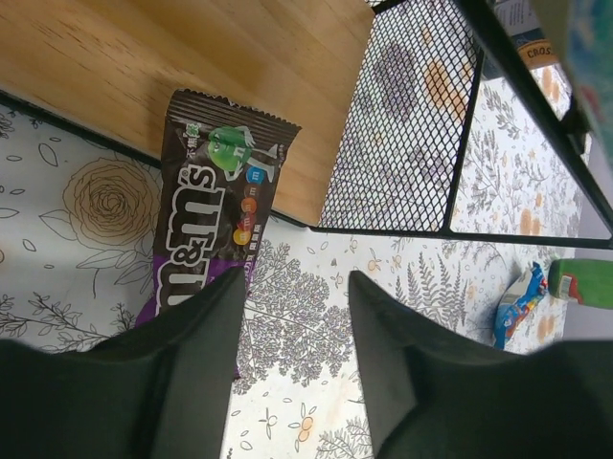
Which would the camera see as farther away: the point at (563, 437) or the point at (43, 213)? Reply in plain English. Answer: Measured from the camera, the farther of the point at (563, 437) and the point at (43, 213) is the point at (43, 213).
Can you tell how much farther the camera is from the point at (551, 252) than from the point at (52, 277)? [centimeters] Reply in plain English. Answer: Subtracting the depth of the point at (52, 277) from that of the point at (551, 252) gives 40.8 centimeters.
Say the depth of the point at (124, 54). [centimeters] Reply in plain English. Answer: From the lens, the point at (124, 54) is about 15.2 centimeters away.
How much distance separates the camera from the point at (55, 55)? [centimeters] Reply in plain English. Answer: The camera is separated from the point at (55, 55) by 13.7 centimeters.
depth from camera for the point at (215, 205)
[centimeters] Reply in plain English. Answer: The depth at the point at (215, 205) is 16.9 centimeters.
